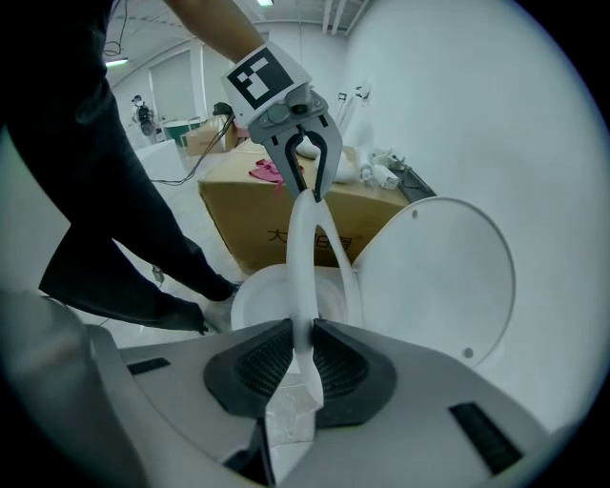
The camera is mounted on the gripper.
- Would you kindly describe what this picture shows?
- A wrist or gripper camera looks over a white toilet-like object with its lid up, while a person in dark clothing stands on the left near a gripper with a black-and-white marker, and a cardboard box with items on top sits behind.
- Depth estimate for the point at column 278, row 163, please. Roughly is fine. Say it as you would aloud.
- eighteen centimetres
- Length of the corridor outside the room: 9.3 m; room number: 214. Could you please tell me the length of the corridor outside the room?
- It is 9.3 m.
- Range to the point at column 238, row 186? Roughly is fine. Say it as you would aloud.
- thirty-eight centimetres
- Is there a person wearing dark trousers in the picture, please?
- Yes, there is.
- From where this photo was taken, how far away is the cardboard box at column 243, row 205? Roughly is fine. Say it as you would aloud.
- forty-three centimetres
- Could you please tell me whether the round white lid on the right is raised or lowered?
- The round white lid is raised.
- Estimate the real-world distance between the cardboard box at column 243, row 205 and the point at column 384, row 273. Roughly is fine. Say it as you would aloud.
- forty-six centimetres
